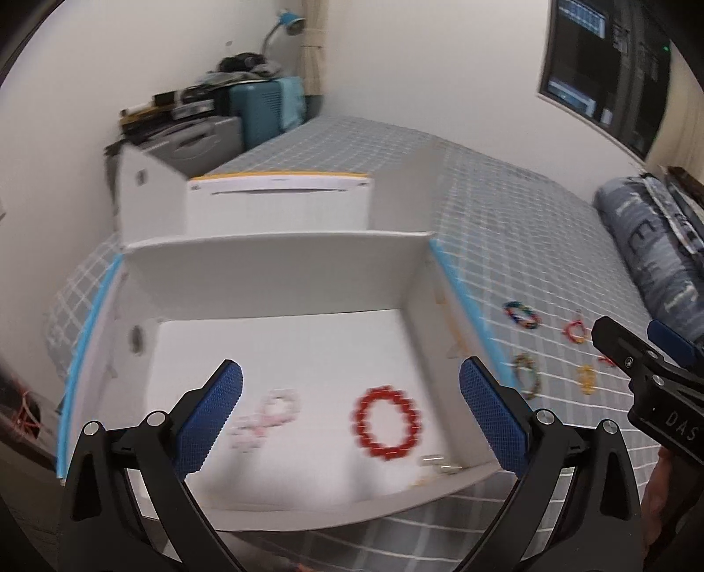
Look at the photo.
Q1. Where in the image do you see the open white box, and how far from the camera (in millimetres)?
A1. (282, 273), 275 mm

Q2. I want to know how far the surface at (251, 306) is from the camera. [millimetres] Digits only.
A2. 301

